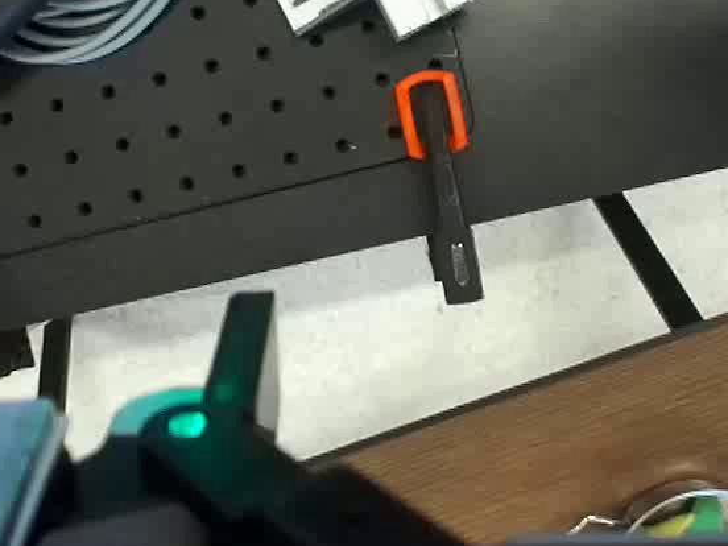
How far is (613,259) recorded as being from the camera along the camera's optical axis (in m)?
1.20

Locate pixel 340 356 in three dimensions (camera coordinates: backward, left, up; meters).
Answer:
(-1.246, 0.029, -0.106)

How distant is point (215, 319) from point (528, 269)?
40.2 cm

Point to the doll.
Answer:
(708, 515)

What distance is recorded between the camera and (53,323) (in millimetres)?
1201

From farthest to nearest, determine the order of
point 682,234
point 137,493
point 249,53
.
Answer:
point 682,234 → point 249,53 → point 137,493

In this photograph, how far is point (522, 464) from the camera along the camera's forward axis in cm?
50.2

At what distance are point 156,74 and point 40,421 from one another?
1.248 feet

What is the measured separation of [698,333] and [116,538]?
42.3cm

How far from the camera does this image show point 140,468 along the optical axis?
11.3 cm

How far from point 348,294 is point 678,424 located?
2.506 ft

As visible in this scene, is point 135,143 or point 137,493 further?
point 135,143

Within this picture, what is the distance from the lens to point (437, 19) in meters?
0.46

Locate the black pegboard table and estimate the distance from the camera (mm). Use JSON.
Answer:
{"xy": [590, 5], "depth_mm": 457}

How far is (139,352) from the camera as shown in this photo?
1.26 metres

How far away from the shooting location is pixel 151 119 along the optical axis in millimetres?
471

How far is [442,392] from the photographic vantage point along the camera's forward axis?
124.4cm

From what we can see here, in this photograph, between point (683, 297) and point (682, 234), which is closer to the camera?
point (683, 297)

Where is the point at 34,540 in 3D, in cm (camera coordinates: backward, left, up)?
(-9.8, 3.2, -2.6)
